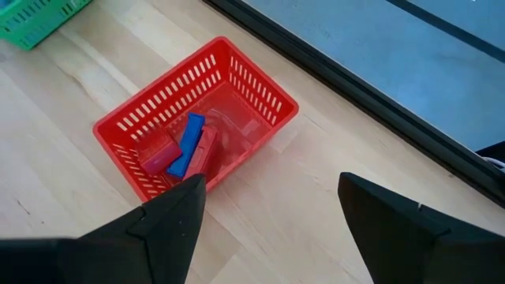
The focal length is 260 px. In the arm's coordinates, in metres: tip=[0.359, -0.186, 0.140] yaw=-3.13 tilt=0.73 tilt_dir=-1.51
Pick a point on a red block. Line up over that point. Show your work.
Red block: pixel (158, 154)
Where the gripper would land: (268, 215)
Gap right in the picture ~ -0.097 m
Gap up in the picture ~ 0.048 m
Picture right, in the arm's axes = (cos(yaw), sin(yaw)) = (cos(-3.13), sin(-3.13)) = (-1.000, -0.012)
Picture up, in the arm's axes = (-sin(yaw), cos(yaw)) = (0.012, -1.000)
Move = gap right * picture right + gap up * picture up = -0.097 * (-1.000, -0.012) + 0.048 * (0.012, -1.000) = (0.098, -0.047) m
Goal = tip + move = (0.359, -0.186) + (0.098, -0.047) = (0.457, -0.233) m
Distance to move = sqrt(0.098**2 + (-0.047)**2) = 0.109 m
Already lined up (within 0.02 m)? 0.109 >= 0.02, so no
